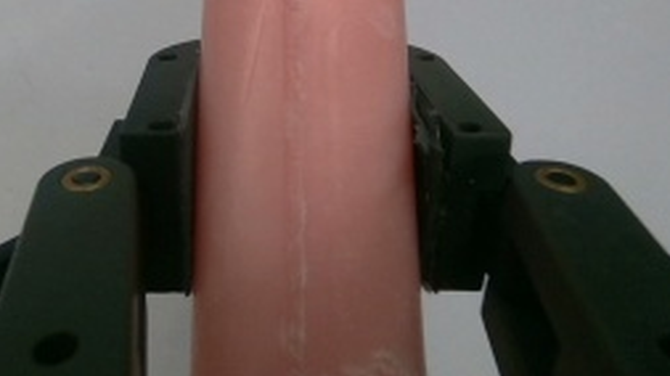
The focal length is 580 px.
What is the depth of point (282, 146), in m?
0.08
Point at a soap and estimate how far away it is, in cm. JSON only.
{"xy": [313, 165], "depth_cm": 7.8}
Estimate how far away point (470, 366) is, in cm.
16.2
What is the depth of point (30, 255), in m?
0.06
